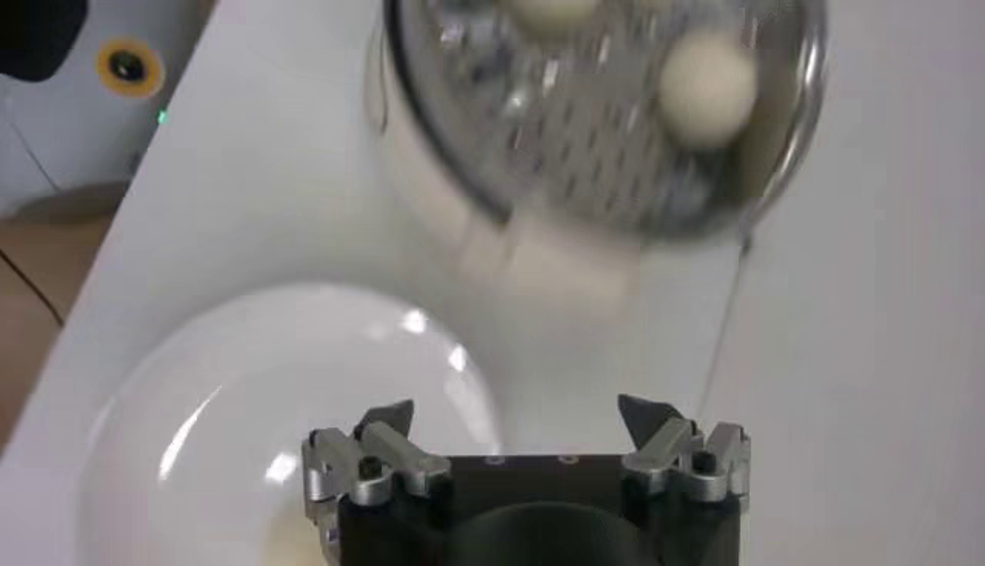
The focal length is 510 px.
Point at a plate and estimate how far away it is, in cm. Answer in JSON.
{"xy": [231, 416], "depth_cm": 38.9}
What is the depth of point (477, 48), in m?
0.323
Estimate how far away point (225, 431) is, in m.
0.388
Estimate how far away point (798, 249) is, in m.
0.585
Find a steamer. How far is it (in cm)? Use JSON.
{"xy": [599, 106], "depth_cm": 36.1}
